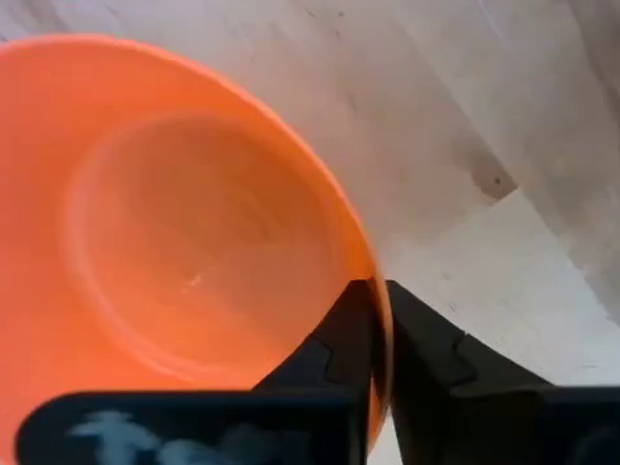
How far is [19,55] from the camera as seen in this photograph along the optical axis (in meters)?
0.103

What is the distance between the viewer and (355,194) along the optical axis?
12.7 cm

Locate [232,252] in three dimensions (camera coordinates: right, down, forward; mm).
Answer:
(-24, 6, 136)

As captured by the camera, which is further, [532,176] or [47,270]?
[47,270]

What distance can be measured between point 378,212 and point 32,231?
10.4 centimetres

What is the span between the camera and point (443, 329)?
0.249 feet

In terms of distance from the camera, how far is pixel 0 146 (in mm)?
119

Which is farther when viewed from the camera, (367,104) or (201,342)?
(201,342)

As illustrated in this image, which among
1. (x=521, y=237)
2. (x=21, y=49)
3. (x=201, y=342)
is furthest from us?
(x=201, y=342)

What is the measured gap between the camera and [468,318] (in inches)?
5.34

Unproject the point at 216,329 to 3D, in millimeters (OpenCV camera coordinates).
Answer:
(-31, 32, 145)

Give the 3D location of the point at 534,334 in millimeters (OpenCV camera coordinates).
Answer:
(73, 33, 134)

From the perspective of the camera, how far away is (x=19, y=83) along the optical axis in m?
0.109

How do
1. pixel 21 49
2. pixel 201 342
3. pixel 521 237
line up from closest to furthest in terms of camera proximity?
pixel 21 49 → pixel 521 237 → pixel 201 342

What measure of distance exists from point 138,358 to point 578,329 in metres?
0.145

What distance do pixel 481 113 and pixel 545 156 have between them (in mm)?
22

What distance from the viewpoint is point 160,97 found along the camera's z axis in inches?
4.64

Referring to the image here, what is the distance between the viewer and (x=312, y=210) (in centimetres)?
12.6

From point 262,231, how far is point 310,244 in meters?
0.015

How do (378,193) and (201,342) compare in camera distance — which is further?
(201,342)

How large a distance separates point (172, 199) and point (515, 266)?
107 mm

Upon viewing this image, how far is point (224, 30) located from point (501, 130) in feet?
0.264

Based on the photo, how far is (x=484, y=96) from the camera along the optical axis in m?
0.112
